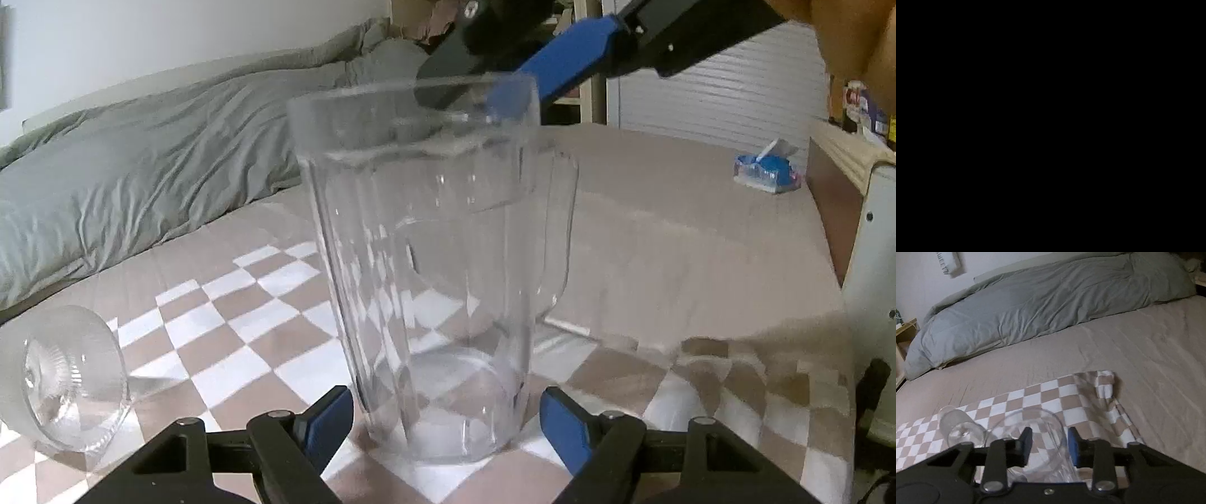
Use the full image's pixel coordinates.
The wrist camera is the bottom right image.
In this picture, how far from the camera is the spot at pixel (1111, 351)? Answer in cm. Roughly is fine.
64 cm
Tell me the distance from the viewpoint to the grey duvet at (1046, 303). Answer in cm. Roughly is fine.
94 cm
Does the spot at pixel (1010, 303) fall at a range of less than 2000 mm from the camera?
yes
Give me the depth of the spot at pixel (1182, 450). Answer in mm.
280 mm
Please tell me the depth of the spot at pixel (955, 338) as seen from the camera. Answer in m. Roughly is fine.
0.91 m
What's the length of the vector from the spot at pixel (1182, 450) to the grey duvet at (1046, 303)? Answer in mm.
888 mm
